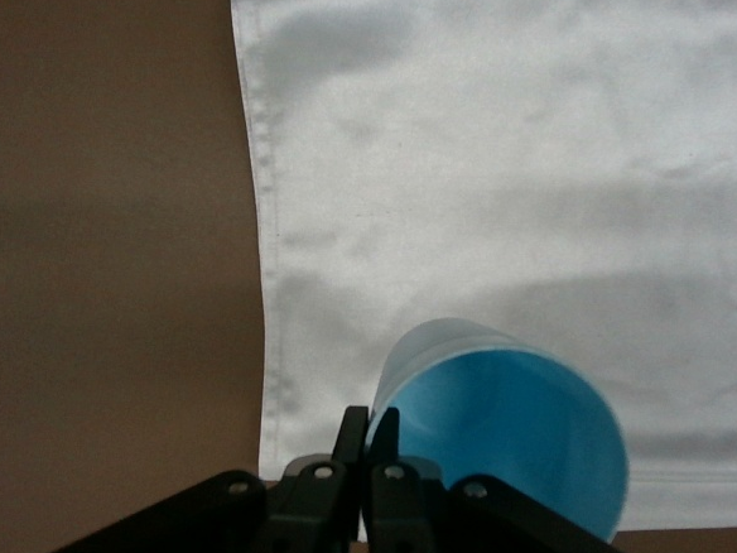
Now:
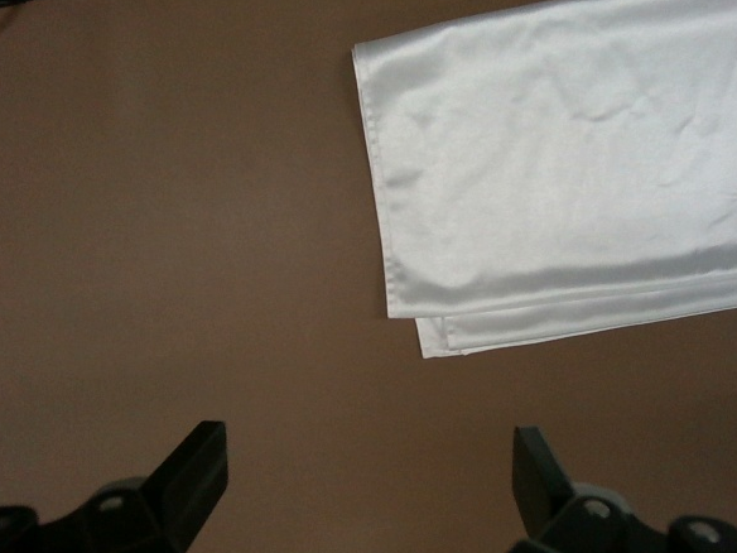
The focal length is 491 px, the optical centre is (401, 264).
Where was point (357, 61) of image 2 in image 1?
[238, 3]
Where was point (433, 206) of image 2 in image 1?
[362, 291]
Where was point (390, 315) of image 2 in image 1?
[263, 472]
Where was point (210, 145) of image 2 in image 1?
out of view
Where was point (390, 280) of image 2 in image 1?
[271, 413]
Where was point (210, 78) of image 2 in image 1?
out of view
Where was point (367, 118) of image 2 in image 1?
[255, 116]
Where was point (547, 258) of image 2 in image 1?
hidden
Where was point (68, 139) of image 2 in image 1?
out of view
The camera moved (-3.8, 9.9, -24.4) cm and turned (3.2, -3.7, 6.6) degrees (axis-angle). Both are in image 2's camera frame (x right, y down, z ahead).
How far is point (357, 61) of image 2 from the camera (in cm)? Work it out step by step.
In image 1: (238, 3)
Lens distortion: small
With the camera's turn undone = (238, 3) rotated by (-3.2, 3.7, -6.6) degrees = (250, 60)
Shift in x = 250 - 357 = -107 px
Pixels from centre = 250 - 401 = -151 px
Depth = (focal length · move right - pixels from centre · move ahead) / shift = (491 · (-3.8) - (-151) · (-24.4)) / (-107) = (-1865.8 - 3684.4) / (-107) = -5550.2 / (-107) = 51.9 cm
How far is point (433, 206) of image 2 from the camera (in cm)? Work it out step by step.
In image 1: (362, 291)
Lens distortion: small
With the camera's turn undone = (362, 291) rotated by (-3.2, 3.7, -6.6) degrees = (399, 321)
Shift in y = 321 - 206 = 115 px
Pixels from centre = 321 - 264 = 57 px
Depth = (focal length · move down - pixels from centre · move ahead) / shift = (491 · 9.9 - 57 · (-24.4)) / 115 = (4860.9 - (-1390.8)) / 115 = 6251.7 / 115 = 54.4 cm
